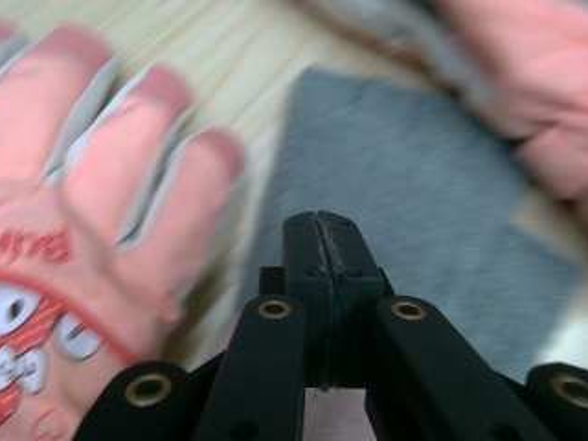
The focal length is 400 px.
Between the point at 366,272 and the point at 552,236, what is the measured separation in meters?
0.098

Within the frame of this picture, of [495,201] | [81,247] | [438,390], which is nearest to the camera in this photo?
[438,390]

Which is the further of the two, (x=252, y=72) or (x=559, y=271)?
(x=252, y=72)

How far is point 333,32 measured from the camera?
17.7cm

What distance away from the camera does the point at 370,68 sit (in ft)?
0.558

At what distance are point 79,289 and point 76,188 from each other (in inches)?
1.19

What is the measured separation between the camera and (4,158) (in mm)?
106

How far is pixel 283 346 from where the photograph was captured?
6.2 cm

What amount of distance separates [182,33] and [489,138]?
0.447 feet

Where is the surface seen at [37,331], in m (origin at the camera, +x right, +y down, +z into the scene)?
(-0.064, 0.028, 0.098)

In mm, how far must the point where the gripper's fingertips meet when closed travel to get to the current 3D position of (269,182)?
45

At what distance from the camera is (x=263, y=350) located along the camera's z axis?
2.39 inches

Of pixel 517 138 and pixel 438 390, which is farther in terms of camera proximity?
pixel 517 138

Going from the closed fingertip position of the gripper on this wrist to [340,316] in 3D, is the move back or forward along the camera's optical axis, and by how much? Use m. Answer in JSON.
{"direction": "back", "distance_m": 0.034}

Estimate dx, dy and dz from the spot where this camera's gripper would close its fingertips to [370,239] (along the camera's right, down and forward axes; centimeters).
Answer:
(2.1, -0.1, 2.8)

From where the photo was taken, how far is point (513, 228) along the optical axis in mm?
144

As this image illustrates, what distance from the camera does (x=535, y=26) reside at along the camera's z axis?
11.7 centimetres

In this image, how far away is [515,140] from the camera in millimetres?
136

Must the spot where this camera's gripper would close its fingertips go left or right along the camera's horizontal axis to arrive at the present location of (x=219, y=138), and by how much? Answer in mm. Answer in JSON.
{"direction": "left", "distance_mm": 32}

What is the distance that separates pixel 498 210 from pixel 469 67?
52 mm

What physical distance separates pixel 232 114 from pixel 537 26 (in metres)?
0.106

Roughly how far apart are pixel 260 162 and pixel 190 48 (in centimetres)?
6.6

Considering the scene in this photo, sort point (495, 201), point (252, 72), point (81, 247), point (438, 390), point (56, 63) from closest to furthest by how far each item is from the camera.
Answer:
point (438, 390)
point (81, 247)
point (56, 63)
point (495, 201)
point (252, 72)

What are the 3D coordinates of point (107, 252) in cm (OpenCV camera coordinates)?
(-5.2, 0.9, 10.9)

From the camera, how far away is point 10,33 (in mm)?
134

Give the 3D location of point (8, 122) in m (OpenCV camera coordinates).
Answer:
(-0.082, -0.028, 0.111)

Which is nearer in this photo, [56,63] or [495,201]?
[56,63]
